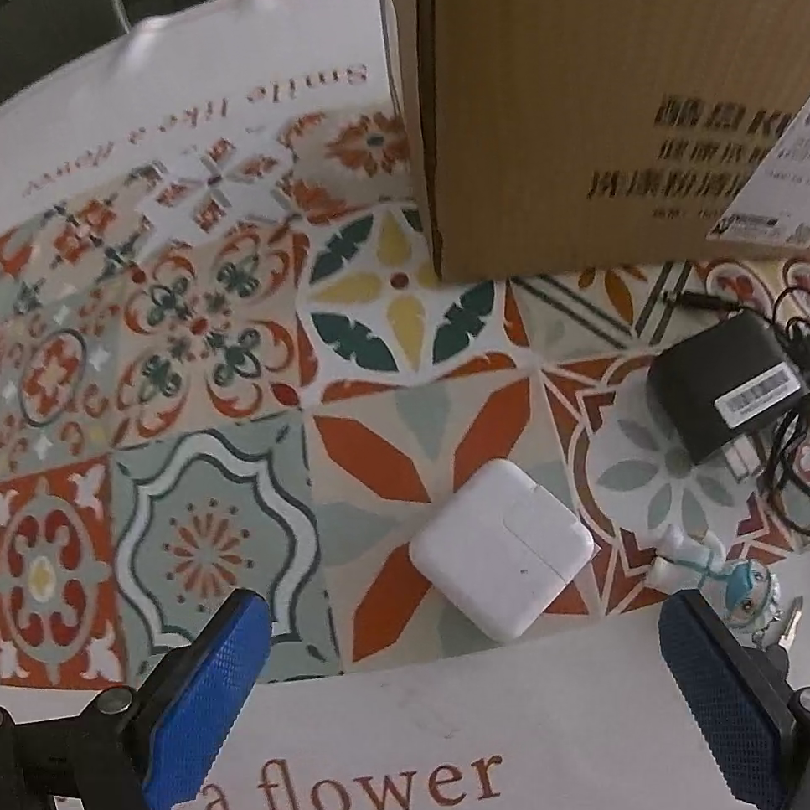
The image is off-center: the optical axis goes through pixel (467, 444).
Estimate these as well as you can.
### Taking the camera as the origin, where is the small figurine? Express it as x, y, z in inches along x right, y up, z backward.
(3.0, -1.5, -6.4)

